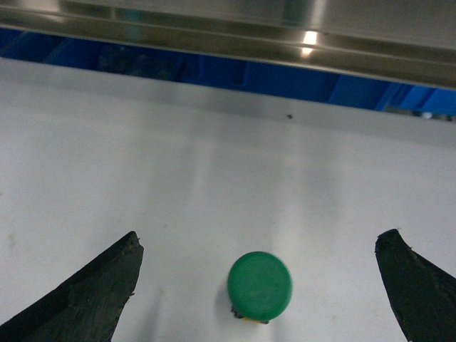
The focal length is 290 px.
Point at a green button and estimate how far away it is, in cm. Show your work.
Pixel: (260, 286)
Opposite edges: (259, 251), (259, 321)
Apparent size = 321 − 251 = 70 px
True size ≈ 3.6 cm
Distance = focal length × true size ÷ apparent size = 290 × 3.6 ÷ 70 = 14.9 cm
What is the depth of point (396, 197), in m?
0.27
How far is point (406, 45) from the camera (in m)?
0.21
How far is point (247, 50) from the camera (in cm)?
23.5
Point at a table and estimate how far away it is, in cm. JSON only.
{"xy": [214, 157], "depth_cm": 28.3}
